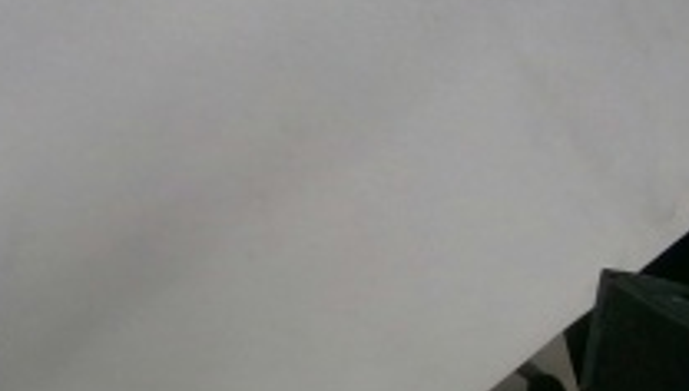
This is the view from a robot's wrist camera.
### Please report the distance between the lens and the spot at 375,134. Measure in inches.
8.5 inches

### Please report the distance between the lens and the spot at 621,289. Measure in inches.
3.6 inches

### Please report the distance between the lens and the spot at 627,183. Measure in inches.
9.6 inches

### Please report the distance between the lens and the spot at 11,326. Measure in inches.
7.0 inches

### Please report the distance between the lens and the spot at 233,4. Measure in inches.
7.8 inches

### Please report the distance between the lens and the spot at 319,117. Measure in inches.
8.2 inches

